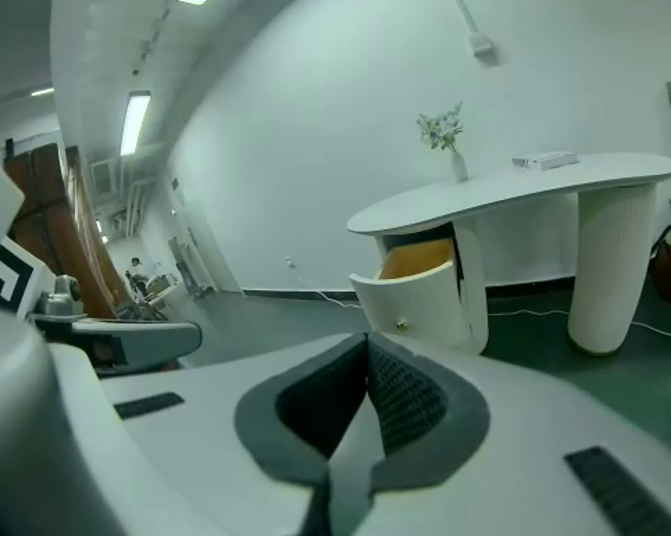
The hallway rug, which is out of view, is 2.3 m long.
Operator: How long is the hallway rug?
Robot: The hallway rug is 2.3 m long.
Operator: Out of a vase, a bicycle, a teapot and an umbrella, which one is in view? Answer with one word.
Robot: Vase
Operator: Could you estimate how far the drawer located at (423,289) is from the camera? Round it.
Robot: Looks like 41 centimeters.
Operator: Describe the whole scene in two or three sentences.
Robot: The view is of an indoor room with pale walls, a dark greenish floor and bright ceiling lights. On the right is a white desk with a curved top, holding a vase of flowers and a flat, book-like item, and its drawer is open. Tall brown panels and a person in the distance are on the left, and the gripper fills the foreground.
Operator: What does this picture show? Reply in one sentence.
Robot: A wrist or gripper camera looks past its gripper at a white, rounded desk with an open drawer, standing against a pale wall.
